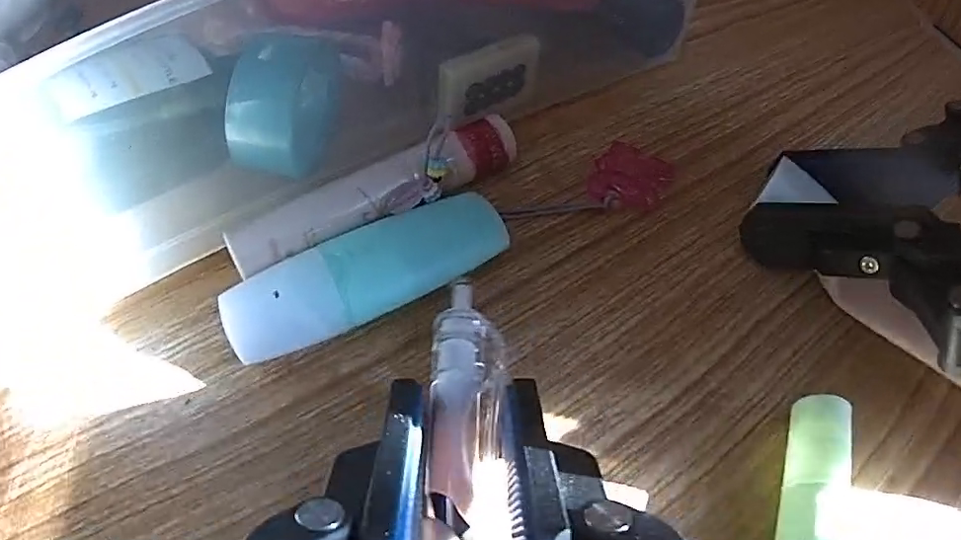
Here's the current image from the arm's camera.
Operator: Image-space vertical direction needed to move the teal bottle onto the green tube at pixel (814, 479): up or down?
Robot: down
Operator: Keeping the teal bottle where it is, which way must the green tube at pixel (814, 479) be moved to reach it, right or left?
Robot: left
Operator: which way does the white tube at pixel (369, 202) move in the image to get to the green tube at pixel (814, 479), up or down?
Robot: down
Operator: In relation to the white tube at pixel (369, 202), is the green tube at pixel (814, 479) right or left in the image?
Robot: right
